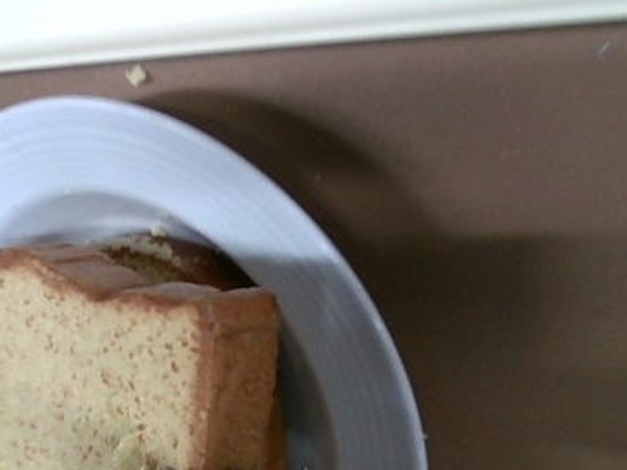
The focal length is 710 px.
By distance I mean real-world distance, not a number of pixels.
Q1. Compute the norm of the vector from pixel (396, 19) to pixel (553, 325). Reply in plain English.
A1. My estimate is 0.092m.

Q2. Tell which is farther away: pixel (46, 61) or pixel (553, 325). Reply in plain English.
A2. Pixel (46, 61) is more distant.

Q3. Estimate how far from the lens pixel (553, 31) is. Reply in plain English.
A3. About 0.177m.

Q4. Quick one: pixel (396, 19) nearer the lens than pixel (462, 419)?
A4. yes

